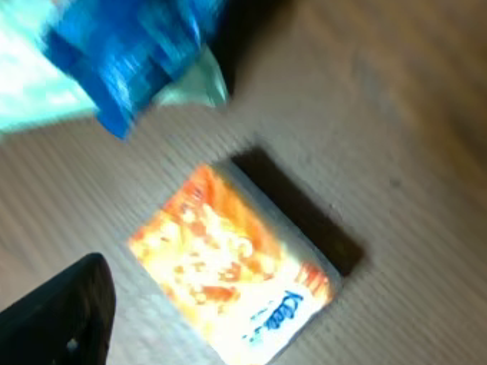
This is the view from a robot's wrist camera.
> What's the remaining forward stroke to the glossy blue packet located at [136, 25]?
Estimated 0.086 metres.
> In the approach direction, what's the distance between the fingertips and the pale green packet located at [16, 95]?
I'd say 0.113 metres.
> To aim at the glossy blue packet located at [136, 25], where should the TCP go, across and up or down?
0.055 metres to the left and 0.033 metres up to line up with the glossy blue packet located at [136, 25].
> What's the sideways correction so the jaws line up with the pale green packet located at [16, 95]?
Best guess: 0.121 metres to the left.
